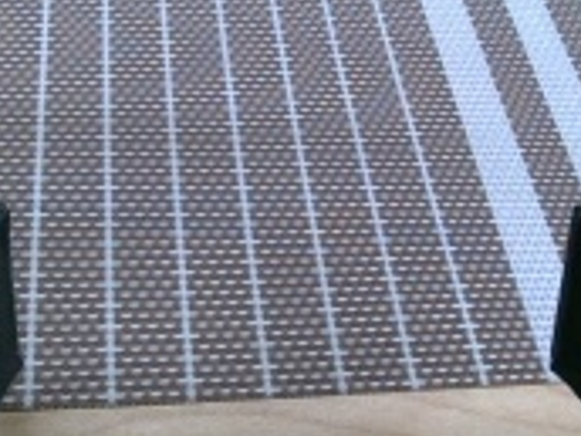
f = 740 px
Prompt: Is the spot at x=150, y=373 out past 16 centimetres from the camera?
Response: No

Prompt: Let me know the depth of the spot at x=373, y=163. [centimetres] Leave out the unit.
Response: 15.4

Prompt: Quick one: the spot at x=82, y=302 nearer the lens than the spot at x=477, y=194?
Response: Yes

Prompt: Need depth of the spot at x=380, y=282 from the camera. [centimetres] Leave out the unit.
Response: 13.9

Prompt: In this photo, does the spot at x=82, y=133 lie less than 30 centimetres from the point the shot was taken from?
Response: Yes

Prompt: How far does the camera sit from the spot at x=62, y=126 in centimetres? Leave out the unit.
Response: 14.2

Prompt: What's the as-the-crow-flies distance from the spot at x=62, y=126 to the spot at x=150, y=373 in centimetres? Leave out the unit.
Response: 5.4

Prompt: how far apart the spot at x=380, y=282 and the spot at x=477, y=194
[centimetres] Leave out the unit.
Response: 3.2

